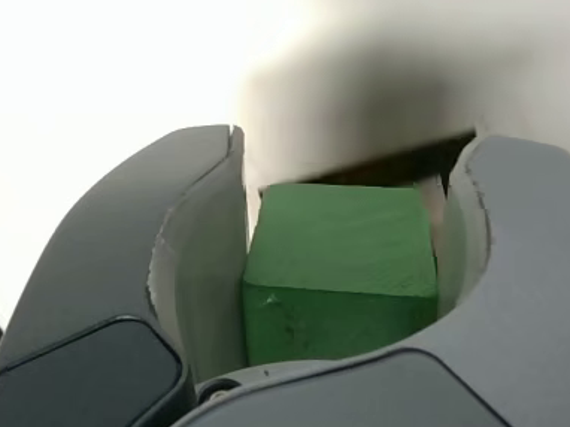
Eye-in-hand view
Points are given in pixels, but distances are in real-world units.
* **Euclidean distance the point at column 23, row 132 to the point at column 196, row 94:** 3.2 inches
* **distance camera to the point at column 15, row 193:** 10.7 inches
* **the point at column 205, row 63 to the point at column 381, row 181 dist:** 3.7 inches
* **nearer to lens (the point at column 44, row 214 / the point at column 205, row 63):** the point at column 205, row 63
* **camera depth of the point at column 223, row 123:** 9.8 inches
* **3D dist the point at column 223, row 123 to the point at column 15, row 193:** 4.3 inches
